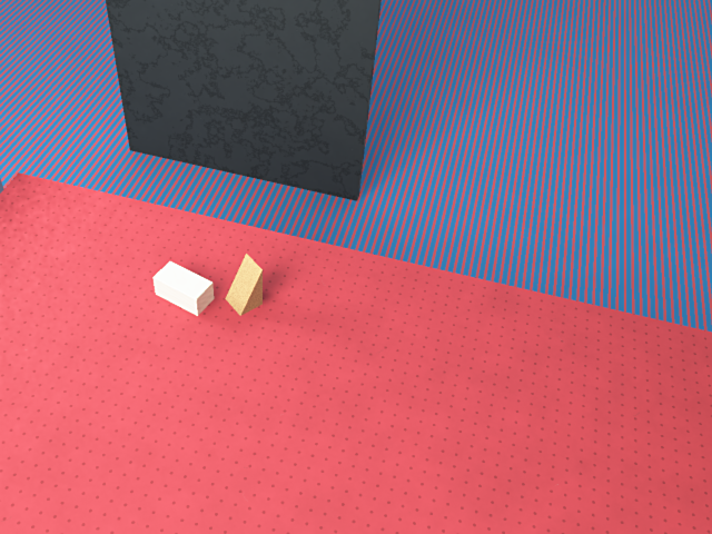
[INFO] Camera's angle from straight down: 43°
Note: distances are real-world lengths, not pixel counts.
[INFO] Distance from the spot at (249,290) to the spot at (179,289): 101 mm
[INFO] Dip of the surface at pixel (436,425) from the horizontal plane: 0°
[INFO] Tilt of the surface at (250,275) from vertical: 28°
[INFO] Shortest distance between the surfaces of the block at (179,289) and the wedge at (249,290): 17 mm
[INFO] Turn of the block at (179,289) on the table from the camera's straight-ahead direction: 66°
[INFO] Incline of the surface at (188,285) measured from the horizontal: 0°
